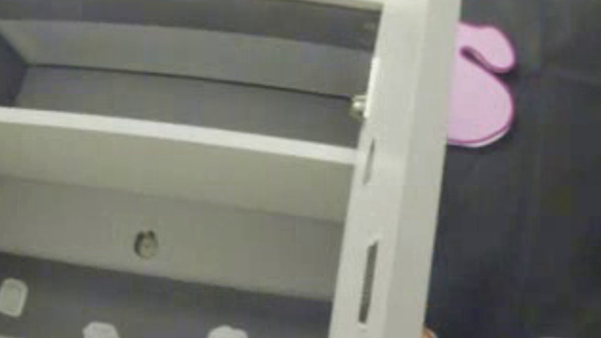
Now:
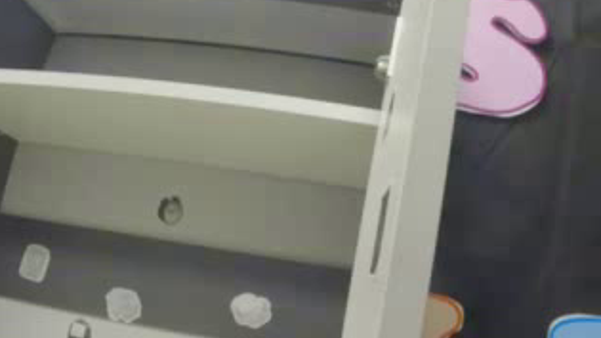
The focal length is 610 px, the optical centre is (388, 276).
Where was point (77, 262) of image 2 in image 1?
[54, 296]
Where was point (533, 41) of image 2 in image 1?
[501, 69]
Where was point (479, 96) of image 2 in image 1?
[452, 127]
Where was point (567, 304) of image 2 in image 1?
[538, 329]
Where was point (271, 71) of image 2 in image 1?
[244, 104]
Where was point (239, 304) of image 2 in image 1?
[216, 337]
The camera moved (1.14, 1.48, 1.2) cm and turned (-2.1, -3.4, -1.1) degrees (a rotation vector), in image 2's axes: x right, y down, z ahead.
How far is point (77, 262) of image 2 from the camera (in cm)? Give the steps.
In image 1: (54, 296)
Lens distortion: too large to triangulate
Depth ≈ 69.5 cm
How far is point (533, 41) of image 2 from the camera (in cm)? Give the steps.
In image 1: (501, 69)
Lens distortion: too large to triangulate
Depth ≈ 82.2 cm
